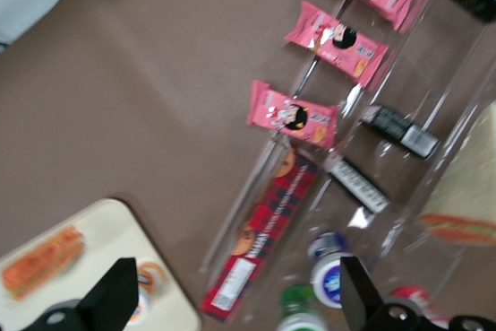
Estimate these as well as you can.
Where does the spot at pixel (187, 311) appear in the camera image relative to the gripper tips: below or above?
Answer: Below.
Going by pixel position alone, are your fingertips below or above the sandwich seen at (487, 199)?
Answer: Below.
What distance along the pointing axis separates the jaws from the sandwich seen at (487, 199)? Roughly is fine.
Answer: 13 cm.
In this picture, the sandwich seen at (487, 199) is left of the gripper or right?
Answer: Right.
